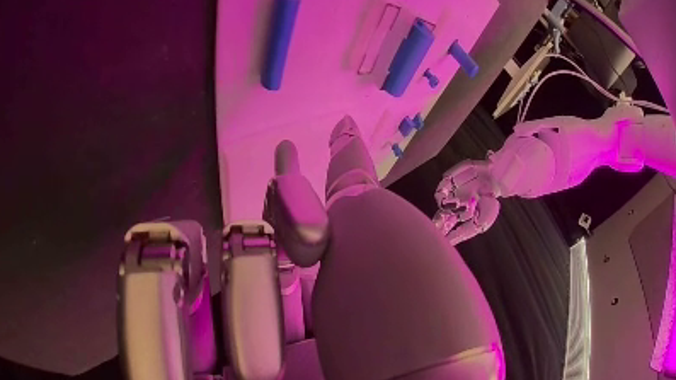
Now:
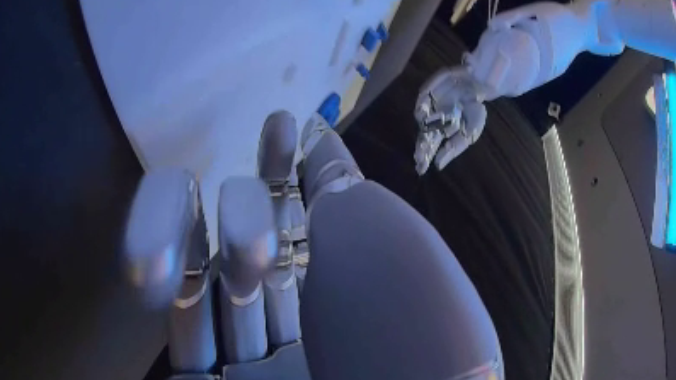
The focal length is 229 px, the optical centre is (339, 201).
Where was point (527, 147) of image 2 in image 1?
[552, 254]
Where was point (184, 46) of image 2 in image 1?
[272, 109]
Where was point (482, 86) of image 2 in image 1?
[497, 183]
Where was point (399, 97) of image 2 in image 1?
[430, 176]
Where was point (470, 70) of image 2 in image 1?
[491, 167]
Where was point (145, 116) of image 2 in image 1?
[235, 142]
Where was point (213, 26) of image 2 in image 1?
[292, 101]
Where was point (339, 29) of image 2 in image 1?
[381, 116]
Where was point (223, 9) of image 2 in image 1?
[301, 92]
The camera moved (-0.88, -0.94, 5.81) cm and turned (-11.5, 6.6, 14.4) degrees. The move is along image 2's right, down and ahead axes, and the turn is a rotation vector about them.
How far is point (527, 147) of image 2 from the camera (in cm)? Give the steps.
Match in image 1: (552, 254)
Lens distortion: too large to triangulate
Estimated depth ≈ 183.8 cm
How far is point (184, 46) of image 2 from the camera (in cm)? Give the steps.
Match in image 1: (272, 109)
Lens distortion: too large to triangulate
Estimated depth ≈ 9.2 cm
